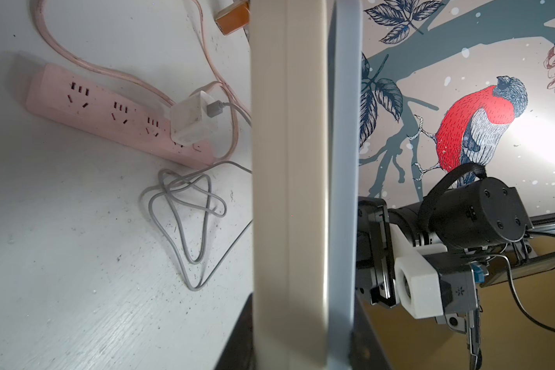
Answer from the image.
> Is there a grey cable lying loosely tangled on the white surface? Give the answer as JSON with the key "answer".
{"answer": "yes"}
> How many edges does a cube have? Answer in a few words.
Twelve edges
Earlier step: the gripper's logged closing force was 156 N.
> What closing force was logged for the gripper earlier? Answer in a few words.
156 N
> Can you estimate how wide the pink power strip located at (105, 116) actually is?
Best guess: 4.9 centimeters.
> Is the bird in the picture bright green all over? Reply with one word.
No
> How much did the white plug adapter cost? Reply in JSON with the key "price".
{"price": "can't tell from the photo"}
